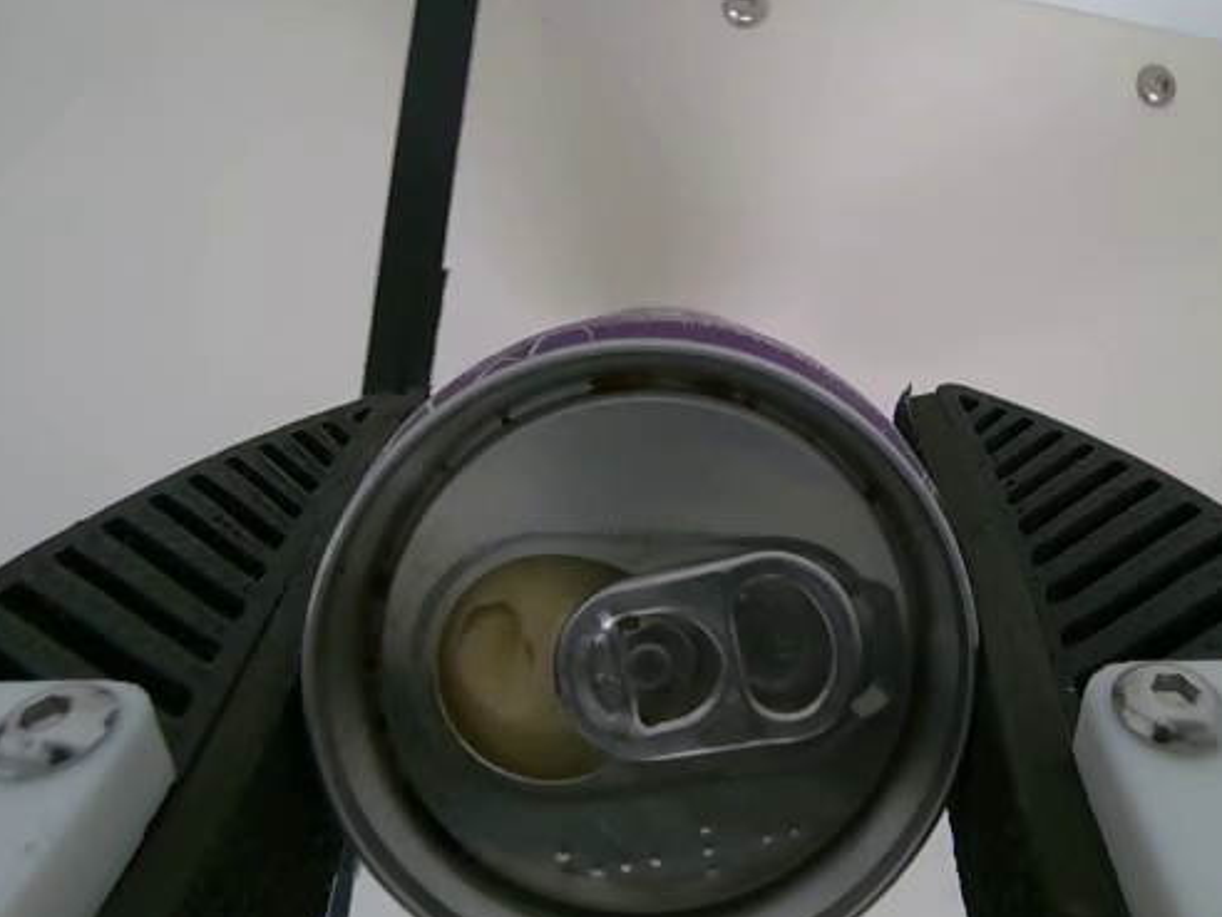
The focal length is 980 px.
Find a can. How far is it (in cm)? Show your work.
Pixel: (644, 629)
Endpoints: (309, 631), (974, 631)
Size in the image = 974 − 309 = 665 px
Real size ≈ 5.5 cm
Distance from the camera = focal length × real size ÷ size in the image = 980 × 5.5 ÷ 665 = 8.1 cm
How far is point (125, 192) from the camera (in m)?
0.27
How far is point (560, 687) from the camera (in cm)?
7.9
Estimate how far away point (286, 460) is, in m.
0.10
